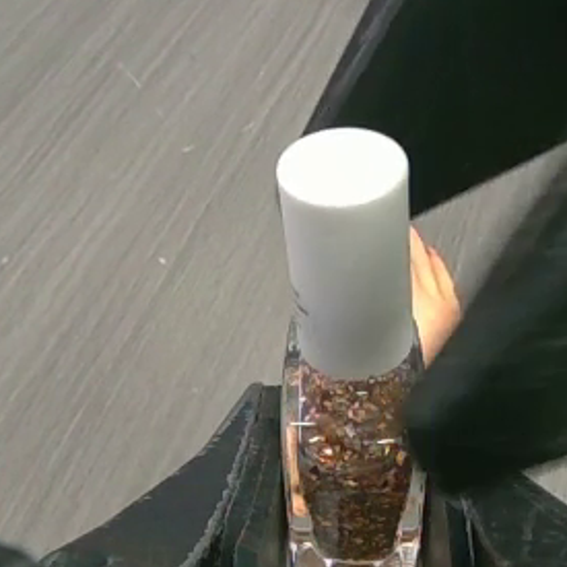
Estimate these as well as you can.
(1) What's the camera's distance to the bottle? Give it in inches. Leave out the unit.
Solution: 4.2
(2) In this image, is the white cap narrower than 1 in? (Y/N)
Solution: Y
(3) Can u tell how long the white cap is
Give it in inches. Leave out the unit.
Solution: 1.3
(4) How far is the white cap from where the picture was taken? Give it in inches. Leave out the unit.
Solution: 3.6
